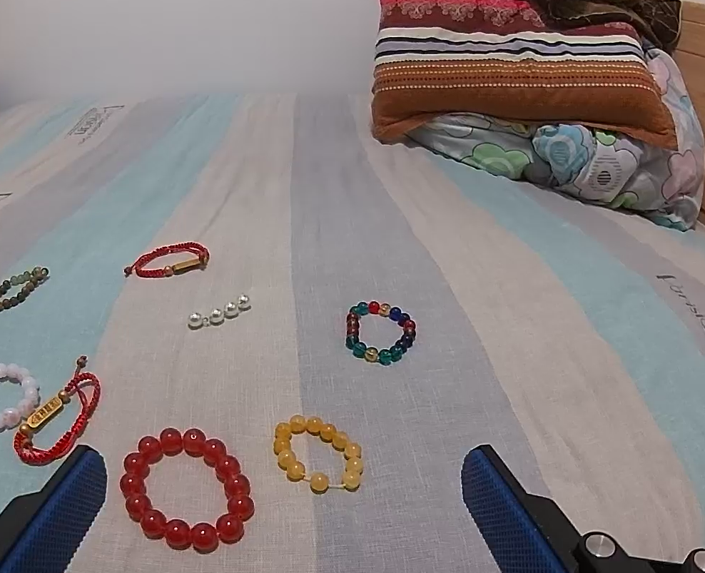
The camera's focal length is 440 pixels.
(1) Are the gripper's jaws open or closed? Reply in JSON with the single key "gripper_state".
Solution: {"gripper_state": "open"}
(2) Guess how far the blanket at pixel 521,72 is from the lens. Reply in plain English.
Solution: I'd estimate 0.757 metres.
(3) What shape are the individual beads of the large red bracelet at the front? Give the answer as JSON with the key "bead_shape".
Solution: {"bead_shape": "round"}
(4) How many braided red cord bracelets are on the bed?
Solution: Two
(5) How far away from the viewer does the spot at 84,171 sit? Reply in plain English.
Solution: About 0.651 metres from the camera.
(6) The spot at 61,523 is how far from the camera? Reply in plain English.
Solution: I'd estimate 0.068 metres.
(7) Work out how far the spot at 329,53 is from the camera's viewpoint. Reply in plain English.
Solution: 1.190 metres, roughly.
